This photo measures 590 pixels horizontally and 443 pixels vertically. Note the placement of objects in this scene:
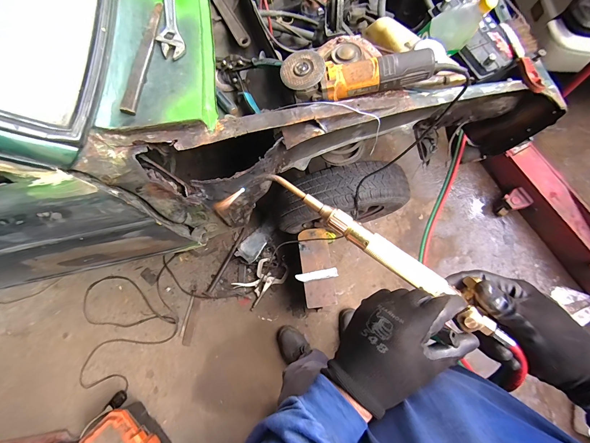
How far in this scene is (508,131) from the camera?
0.811 meters

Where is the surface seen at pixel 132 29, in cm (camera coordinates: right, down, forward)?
(-29.0, -34.3, 50.8)

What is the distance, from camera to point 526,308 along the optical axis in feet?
1.018

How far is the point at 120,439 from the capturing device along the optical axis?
105.9cm

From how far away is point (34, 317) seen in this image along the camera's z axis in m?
1.381

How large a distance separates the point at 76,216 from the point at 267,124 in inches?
15.10

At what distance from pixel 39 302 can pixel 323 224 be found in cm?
143.0

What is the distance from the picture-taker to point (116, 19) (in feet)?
1.618

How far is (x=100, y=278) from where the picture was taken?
4.661 ft

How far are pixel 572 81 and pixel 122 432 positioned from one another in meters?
2.443

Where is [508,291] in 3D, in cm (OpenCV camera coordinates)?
(25.3, 8.3, 33.8)

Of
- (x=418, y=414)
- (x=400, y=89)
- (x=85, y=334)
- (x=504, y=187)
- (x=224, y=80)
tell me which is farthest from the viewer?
(x=504, y=187)

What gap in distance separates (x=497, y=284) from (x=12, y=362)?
76.75 inches

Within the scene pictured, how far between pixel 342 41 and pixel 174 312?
1288mm

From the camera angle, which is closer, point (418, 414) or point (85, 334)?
point (418, 414)

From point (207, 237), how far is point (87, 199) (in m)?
0.532

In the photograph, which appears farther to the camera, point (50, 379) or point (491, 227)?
point (491, 227)

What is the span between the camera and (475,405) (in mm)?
286

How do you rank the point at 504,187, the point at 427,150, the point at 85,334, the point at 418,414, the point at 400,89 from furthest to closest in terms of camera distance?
the point at 504,187 > the point at 85,334 > the point at 427,150 > the point at 400,89 > the point at 418,414

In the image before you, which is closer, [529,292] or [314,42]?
[529,292]

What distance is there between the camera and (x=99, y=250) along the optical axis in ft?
2.140

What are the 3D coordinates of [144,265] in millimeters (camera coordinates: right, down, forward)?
(-761, 220, 1441)

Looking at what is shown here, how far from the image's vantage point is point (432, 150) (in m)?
1.189
